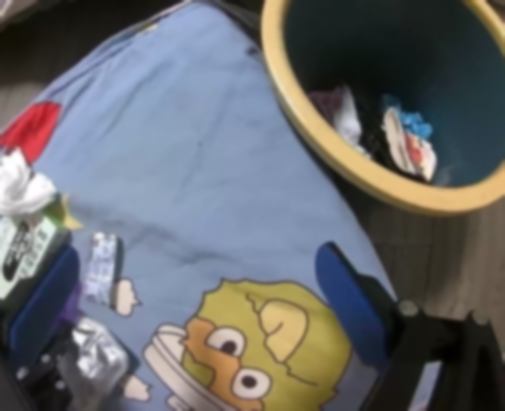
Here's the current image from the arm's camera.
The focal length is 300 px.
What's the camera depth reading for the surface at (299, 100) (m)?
0.177 metres

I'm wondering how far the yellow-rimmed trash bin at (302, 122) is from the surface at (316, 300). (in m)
0.114 metres

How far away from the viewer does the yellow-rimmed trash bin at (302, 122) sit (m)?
0.175 metres

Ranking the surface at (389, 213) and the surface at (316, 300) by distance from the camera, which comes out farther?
The surface at (389, 213)

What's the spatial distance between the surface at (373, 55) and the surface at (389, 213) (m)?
0.226 metres

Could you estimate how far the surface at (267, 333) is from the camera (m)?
0.188 metres

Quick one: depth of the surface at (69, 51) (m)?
0.525 metres

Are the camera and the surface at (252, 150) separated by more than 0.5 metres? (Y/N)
N

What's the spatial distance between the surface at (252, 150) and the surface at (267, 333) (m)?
0.128 metres

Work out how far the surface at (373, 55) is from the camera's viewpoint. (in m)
0.335 metres

